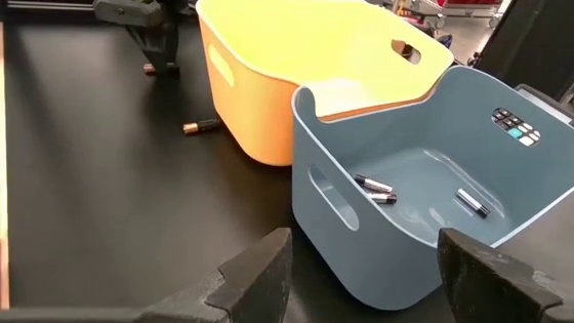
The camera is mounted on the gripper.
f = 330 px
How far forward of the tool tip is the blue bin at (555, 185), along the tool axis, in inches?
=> 9 inches
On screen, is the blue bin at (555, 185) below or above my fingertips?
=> Above
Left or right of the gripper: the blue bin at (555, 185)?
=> Right
